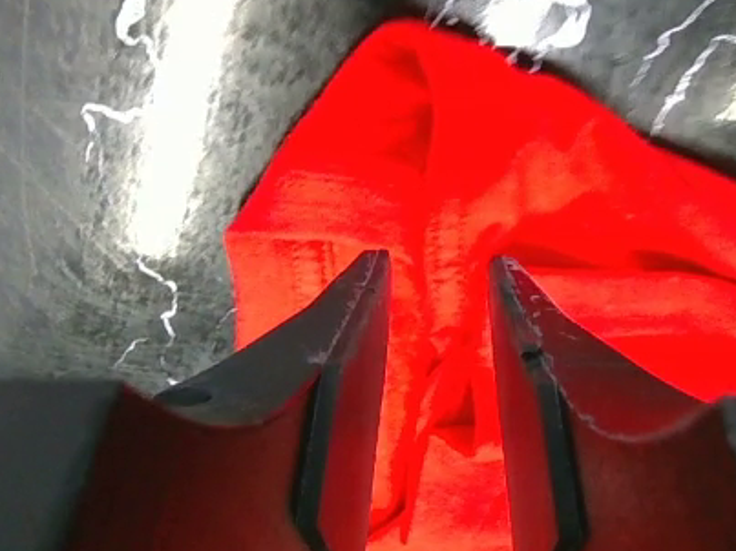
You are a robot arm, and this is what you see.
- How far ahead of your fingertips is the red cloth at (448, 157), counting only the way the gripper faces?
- About 3.0 cm
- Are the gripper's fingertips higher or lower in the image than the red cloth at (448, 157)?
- Lower
